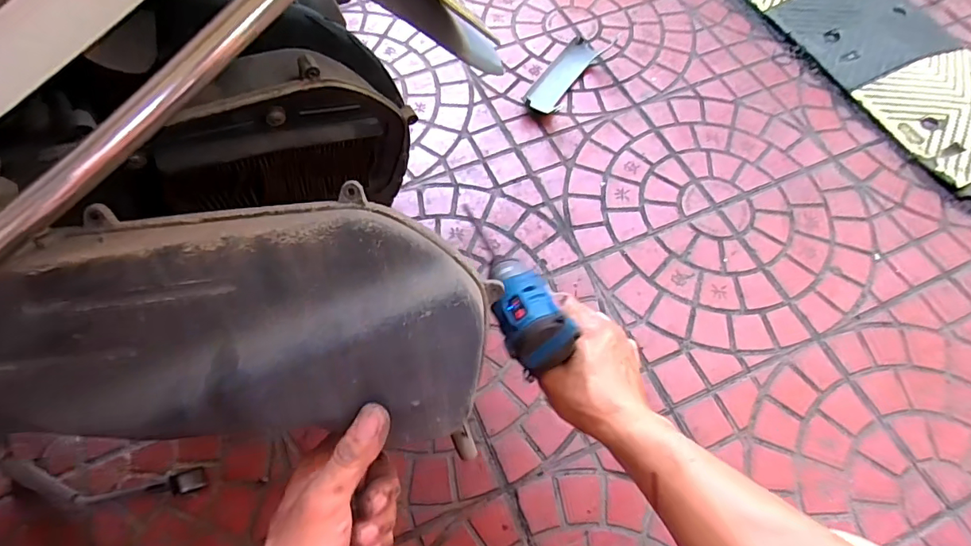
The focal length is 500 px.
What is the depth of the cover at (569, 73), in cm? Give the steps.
Opposite edges: (616, 37), (549, 114)
Physical size ≈ 19.4 cm
Apparent size = √((616 − 549)² + (114 − 37)²) = 102 px
Distance from the camera = focal length × physical size ÷ apparent size = 500 × 19.4 ÷ 102 = 95.1 cm
